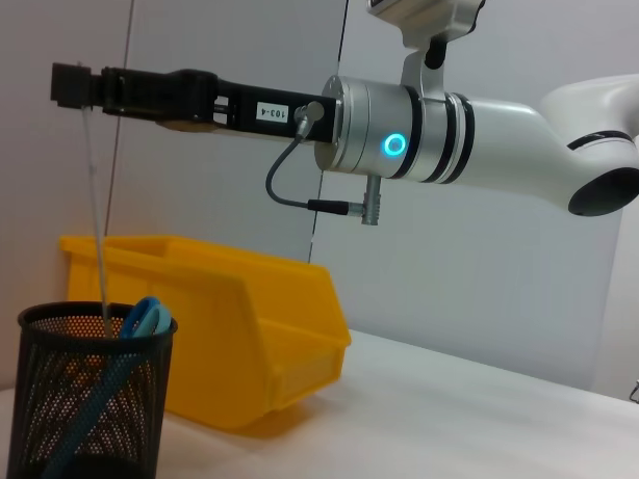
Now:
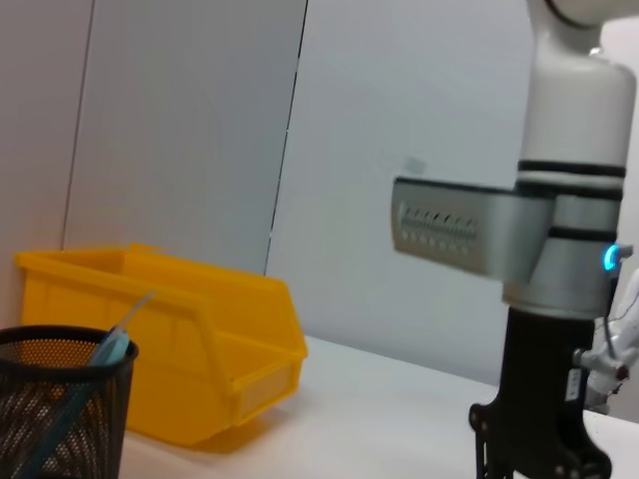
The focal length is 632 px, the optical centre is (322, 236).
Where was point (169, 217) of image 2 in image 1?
[211, 206]
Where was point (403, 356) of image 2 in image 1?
[450, 351]
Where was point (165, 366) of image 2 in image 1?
[207, 348]
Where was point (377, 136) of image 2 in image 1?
hidden
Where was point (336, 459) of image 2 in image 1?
[382, 448]
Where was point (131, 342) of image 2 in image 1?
[172, 319]
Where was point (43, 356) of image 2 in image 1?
[84, 333]
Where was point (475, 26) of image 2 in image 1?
[523, 8]
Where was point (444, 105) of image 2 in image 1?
[492, 91]
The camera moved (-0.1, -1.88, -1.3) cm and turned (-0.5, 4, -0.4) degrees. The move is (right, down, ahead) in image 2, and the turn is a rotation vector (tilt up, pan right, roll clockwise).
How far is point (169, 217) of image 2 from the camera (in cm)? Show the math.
In image 1: (211, 206)
Lens distortion: small
With the camera's turn undone = (211, 206) rotated by (0.5, -4, 0.4) degrees = (165, 199)
Disparity in y = 199 - 217 = -18 px
Pixels from centre = 199 - 236 = -37 px
Depth = (focal length · move down - pixels from centre · move ahead) / disparity = (632 · (-1.88) - (-37) · (-1.3)) / (-18) = (-1188.16 - 48.1) / (-18) = -1236.26 / (-18) = 68.7 cm
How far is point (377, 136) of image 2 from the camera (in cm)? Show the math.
In image 1: hidden, so can't triangulate
Depth ≈ 85.8 cm
